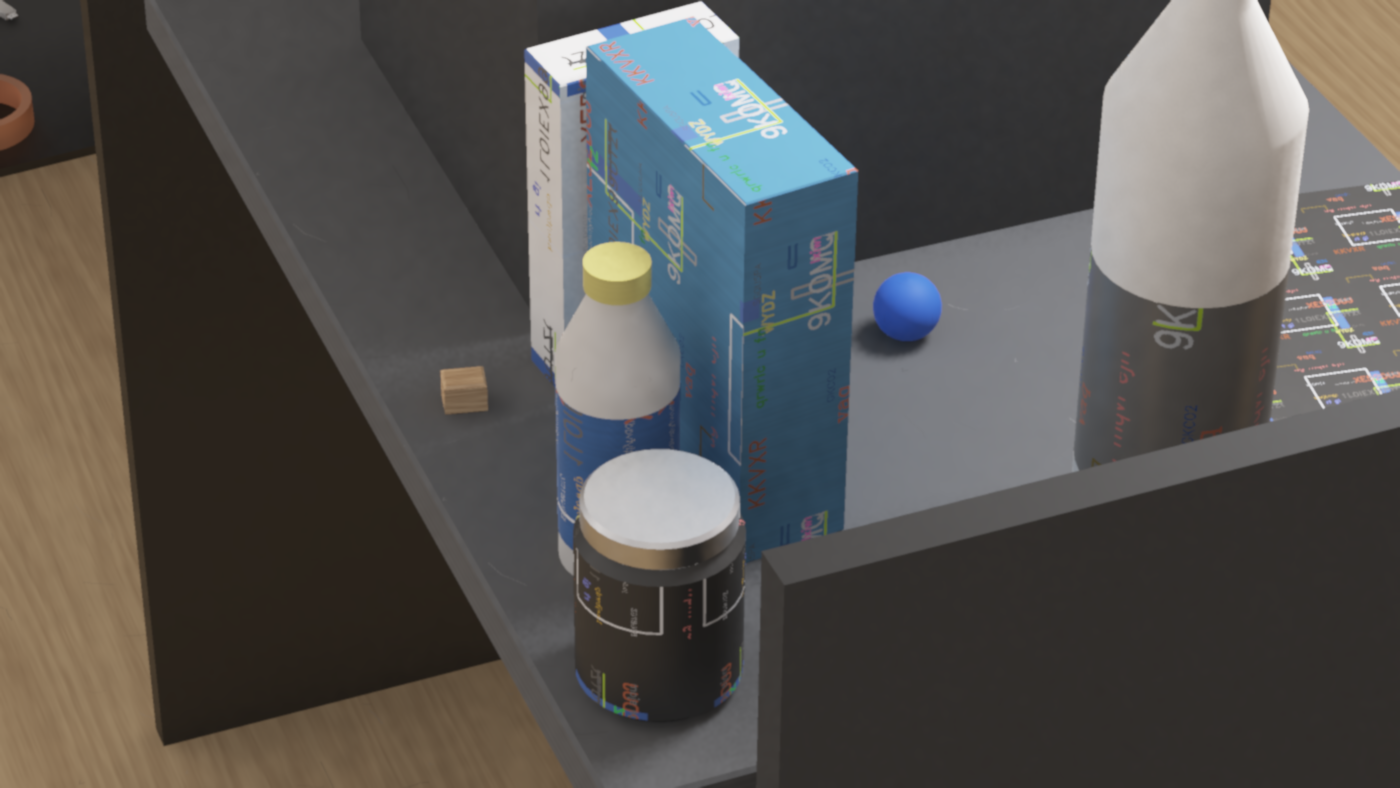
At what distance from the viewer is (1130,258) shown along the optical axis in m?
1.642

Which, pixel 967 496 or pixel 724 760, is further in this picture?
pixel 967 496

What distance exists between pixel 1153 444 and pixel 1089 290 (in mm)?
75

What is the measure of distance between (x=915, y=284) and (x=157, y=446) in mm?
777

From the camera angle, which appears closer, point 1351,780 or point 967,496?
point 1351,780

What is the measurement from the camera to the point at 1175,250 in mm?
1627

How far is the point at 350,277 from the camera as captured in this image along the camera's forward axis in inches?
75.84

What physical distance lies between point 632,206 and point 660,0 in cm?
12.5

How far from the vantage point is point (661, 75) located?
170.5 cm

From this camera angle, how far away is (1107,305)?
166.8cm

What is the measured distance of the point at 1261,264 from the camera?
163.9 cm

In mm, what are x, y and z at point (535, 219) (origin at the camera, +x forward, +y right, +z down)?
(1811, -79, -84)

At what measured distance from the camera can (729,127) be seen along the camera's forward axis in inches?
65.76

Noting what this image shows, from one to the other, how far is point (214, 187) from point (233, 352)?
0.130 metres

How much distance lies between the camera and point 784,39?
1.843 m

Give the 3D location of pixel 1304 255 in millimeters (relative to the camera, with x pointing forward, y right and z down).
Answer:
(1927, 308, -71)

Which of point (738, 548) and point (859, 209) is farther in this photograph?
point (859, 209)
